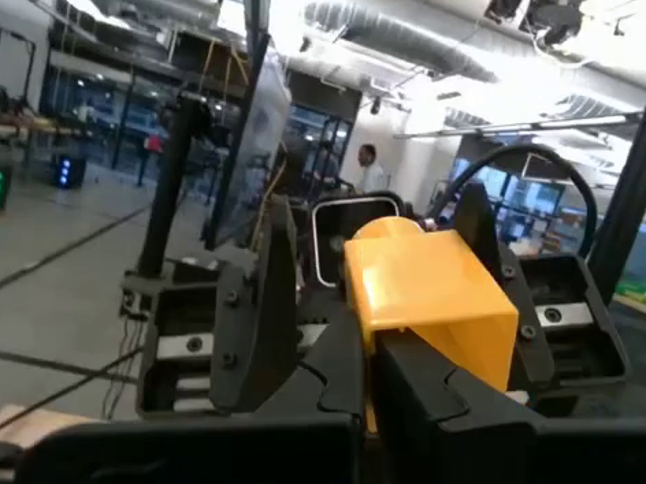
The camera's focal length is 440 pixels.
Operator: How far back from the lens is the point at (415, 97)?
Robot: 5.05 m
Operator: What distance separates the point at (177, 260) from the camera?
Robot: 0.98 m
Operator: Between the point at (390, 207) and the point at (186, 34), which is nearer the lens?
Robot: The point at (390, 207)
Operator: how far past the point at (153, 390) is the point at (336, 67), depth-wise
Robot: 4.80 m
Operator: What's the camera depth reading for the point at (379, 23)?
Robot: 3.85 m
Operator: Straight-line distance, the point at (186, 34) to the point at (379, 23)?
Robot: 2.44 m
